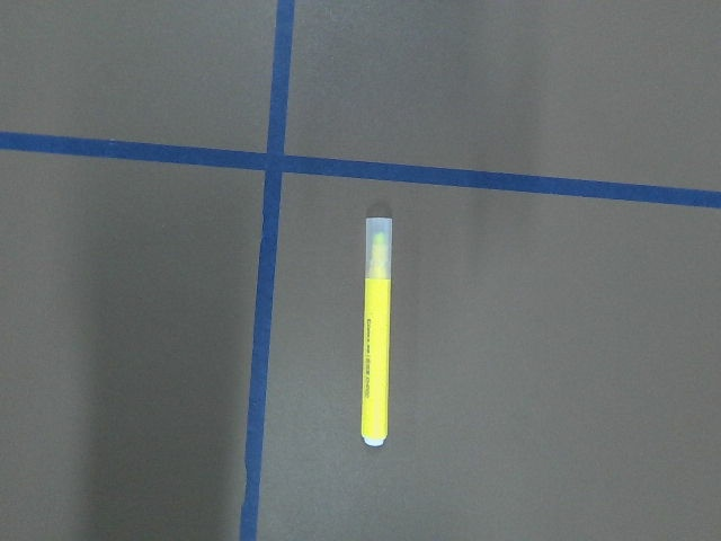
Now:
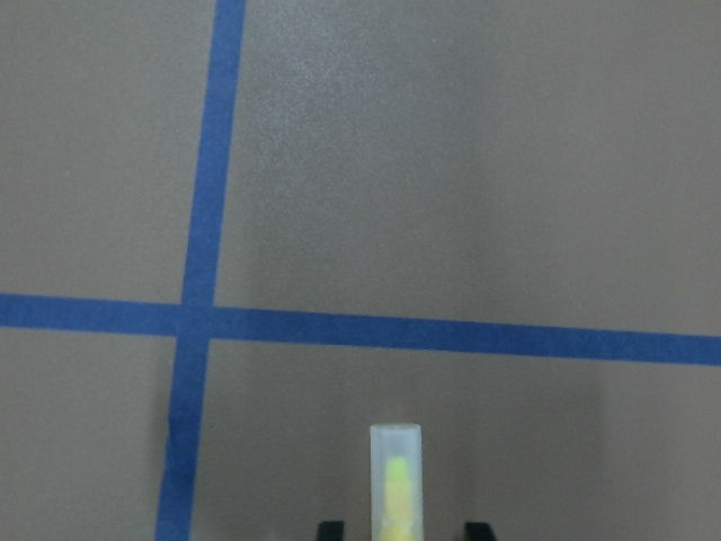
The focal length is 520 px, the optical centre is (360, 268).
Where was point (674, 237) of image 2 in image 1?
[547, 119]
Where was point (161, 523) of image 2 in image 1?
[261, 263]
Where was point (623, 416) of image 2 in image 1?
[505, 220]
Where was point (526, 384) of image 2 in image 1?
[452, 201]
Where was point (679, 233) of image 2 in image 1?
[550, 117]
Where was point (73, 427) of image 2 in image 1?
[215, 215]
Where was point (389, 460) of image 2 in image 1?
[374, 234]
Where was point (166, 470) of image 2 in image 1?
[262, 237]
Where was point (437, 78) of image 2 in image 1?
[411, 20]
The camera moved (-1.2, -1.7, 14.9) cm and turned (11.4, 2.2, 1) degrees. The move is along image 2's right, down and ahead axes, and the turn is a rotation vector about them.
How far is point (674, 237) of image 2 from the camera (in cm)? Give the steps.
Same point in image 1: (547, 119)
Lens distortion: small
With the camera's turn undone = (547, 119) rotated by (-11.4, -2.2, -1) degrees = (517, 225)
Parallax in x = 517 - 674 = -157 px
Pixels from centre = 517 - 360 = 157 px
Depth = (focal length · move right - pixels from centre · move ahead) / parallax = (520 · (-1.2) - 157 · 14.9) / (-157) = (-624 - 2339.3) / (-157) = -2963.3 / (-157) = 18.9 cm
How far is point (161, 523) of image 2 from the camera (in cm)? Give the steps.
Same point in image 1: (261, 263)
Lens distortion: small
With the camera's turn undone = (261, 263) rotated by (-11.4, -2.2, -1) degrees = (239, 370)
Parallax in y = 370 - 523 = -153 px
Pixels from centre = 370 - 268 = 102 px
Depth = (focal length · move down - pixels from centre · move ahead) / parallax = (520 · (-1.7) - 102 · 14.9) / (-153) = (-884 - 1519.8) / (-153) = -2403.8 / (-153) = 15.7 cm
